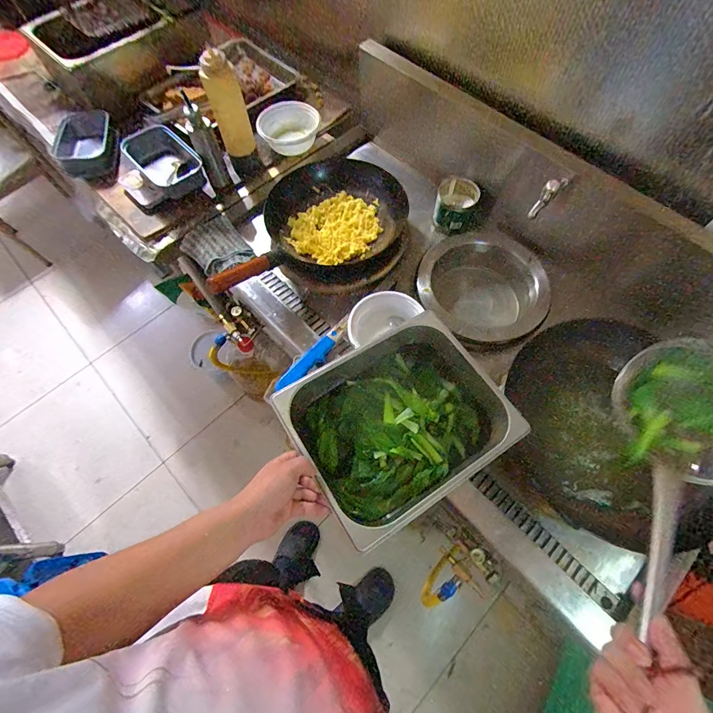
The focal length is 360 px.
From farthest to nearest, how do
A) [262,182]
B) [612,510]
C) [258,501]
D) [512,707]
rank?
[512,707], [262,182], [612,510], [258,501]

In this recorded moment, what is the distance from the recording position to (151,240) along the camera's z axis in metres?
0.896

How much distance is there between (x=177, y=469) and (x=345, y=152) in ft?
4.413

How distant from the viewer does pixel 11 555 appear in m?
1.105

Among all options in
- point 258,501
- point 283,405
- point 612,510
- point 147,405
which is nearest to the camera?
point 258,501

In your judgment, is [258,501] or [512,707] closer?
[258,501]

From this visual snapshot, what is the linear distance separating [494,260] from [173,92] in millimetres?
1003

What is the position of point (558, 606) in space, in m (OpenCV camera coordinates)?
(0.344, 0.424, 0.615)

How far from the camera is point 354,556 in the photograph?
1384 mm

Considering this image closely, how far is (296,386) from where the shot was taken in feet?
1.920

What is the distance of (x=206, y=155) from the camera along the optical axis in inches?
35.31

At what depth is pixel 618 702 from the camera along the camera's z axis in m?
0.324

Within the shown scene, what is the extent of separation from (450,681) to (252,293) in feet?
4.703

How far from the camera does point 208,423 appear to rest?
154.1 cm

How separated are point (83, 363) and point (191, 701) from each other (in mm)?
1716

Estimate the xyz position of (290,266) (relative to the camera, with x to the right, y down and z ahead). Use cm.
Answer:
(-15.7, -21.6, 87.5)

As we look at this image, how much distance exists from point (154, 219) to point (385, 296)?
61.8cm

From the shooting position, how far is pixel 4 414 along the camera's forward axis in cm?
149.9

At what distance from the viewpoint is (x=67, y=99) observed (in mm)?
1017

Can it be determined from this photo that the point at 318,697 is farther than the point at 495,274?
No

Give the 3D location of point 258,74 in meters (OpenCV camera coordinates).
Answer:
(-0.299, -0.862, 1.120)

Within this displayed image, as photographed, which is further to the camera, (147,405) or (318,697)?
(147,405)

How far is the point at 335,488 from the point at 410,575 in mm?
993
